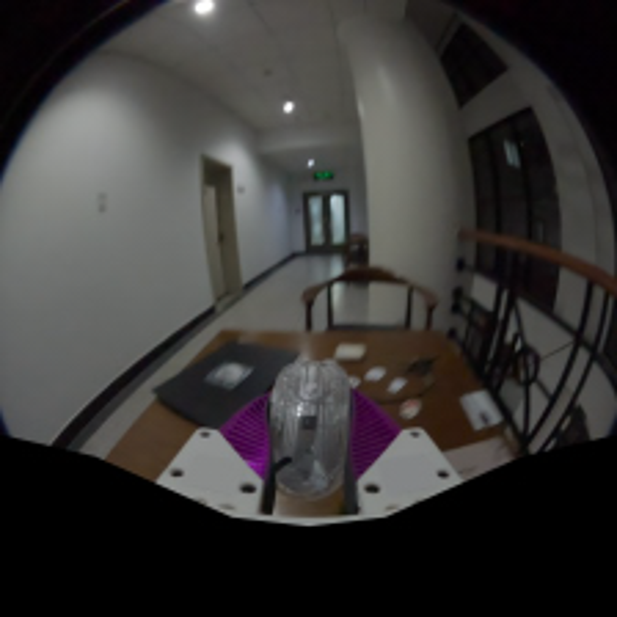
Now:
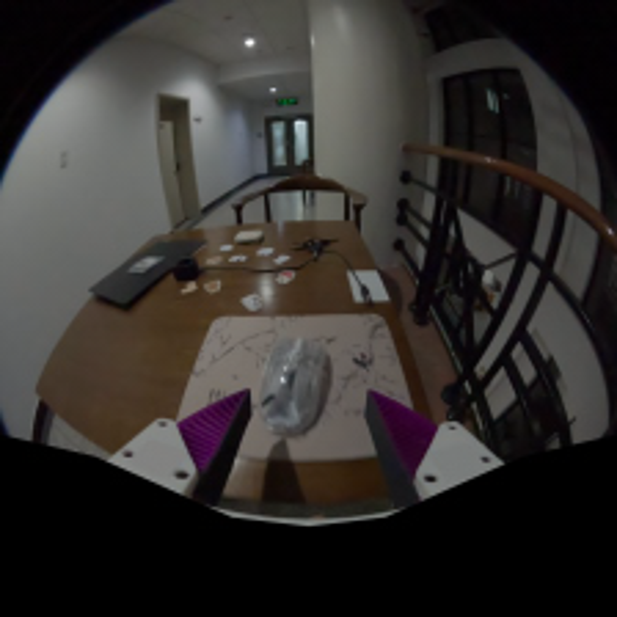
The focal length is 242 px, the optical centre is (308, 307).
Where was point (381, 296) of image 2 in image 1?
[495, 418]
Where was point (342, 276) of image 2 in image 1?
[457, 402]
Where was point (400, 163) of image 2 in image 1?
[455, 250]
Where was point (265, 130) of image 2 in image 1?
[303, 206]
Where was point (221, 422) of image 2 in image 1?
on the gripper
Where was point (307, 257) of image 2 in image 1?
[420, 381]
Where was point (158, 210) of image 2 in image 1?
[201, 282]
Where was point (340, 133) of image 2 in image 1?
[397, 220]
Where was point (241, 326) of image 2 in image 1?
hidden
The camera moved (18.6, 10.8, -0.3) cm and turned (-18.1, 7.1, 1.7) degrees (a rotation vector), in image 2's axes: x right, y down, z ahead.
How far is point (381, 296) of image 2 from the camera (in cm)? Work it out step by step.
Same point in image 1: (495, 418)
Lens distortion: too large to triangulate
Estimated depth: about 40.2 cm
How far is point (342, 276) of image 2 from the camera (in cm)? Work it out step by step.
Same point in image 1: (457, 402)
Lens distortion: too large to triangulate
Estimated depth: about 45.5 cm
